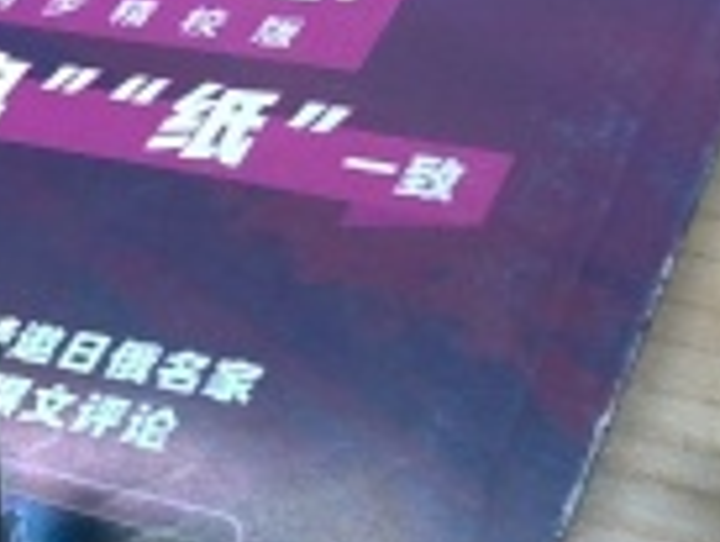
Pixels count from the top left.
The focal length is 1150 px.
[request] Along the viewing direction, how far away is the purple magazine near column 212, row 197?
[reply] roughly 12.6 cm
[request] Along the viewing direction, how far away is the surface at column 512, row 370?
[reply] roughly 11.2 cm
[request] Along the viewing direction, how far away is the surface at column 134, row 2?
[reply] roughly 14.5 cm
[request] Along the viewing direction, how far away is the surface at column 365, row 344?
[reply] roughly 11.4 cm
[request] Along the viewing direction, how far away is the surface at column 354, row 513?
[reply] roughly 10.5 cm
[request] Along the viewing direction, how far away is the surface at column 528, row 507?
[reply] roughly 10.4 cm
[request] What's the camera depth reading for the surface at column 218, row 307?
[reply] roughly 11.8 cm
